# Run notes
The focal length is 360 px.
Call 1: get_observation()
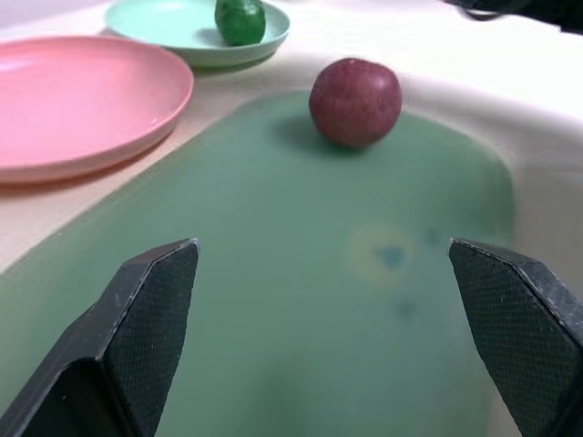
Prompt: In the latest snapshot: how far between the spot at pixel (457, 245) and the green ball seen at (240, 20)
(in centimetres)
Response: 35.4 cm

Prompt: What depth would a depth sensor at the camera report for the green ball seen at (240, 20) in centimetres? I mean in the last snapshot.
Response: 36.3 cm

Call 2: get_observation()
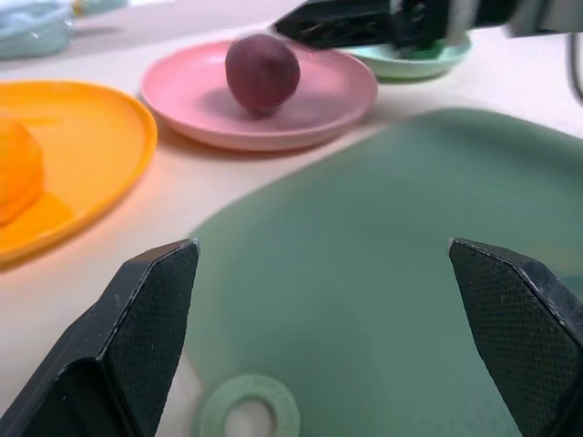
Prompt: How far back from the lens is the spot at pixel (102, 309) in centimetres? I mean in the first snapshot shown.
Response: 6.4 cm

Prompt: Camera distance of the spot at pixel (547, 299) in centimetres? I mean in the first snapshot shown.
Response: 6.4 cm

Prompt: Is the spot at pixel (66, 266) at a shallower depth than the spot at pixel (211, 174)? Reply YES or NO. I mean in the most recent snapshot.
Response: YES

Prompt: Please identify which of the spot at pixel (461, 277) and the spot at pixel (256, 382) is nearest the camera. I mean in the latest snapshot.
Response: the spot at pixel (461, 277)

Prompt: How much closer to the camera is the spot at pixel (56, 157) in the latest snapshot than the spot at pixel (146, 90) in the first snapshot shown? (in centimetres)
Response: 5.6 cm

